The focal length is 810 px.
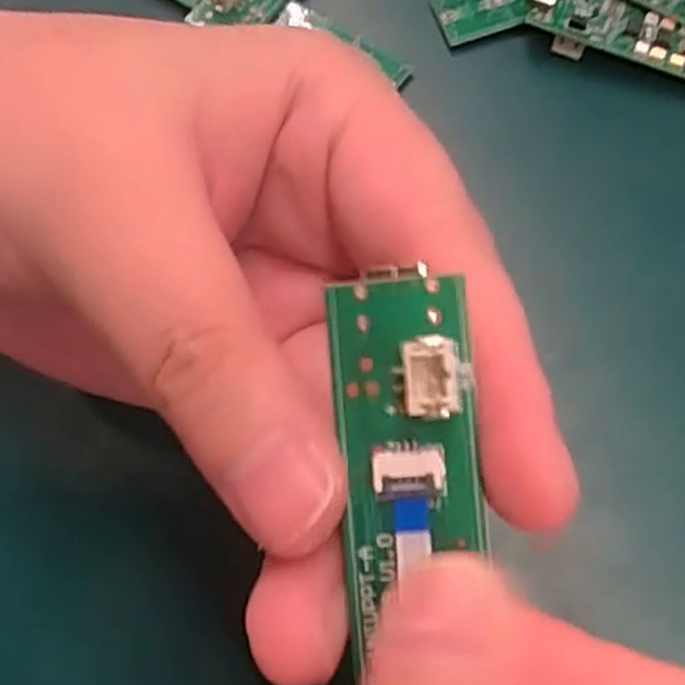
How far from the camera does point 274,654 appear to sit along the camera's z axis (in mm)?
93

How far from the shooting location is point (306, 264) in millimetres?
130

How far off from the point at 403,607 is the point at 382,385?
0.086 feet

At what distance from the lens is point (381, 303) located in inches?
3.83

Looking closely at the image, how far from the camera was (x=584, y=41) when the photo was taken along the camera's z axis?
0.201m

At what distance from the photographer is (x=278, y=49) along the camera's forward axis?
11.9 centimetres

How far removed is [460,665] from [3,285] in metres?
0.085

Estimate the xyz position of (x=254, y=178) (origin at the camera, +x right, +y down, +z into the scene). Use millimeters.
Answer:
(-13, -24, 120)

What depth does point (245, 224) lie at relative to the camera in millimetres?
125

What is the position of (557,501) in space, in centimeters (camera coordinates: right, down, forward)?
(2.4, 1.8, 9.0)

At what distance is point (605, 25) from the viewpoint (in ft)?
0.664

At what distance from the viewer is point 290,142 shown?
117 millimetres

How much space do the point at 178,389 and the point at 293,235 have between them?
38 mm

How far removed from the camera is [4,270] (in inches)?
4.61

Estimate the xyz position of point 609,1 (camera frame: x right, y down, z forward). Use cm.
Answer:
(6.7, -8.5, 20.5)
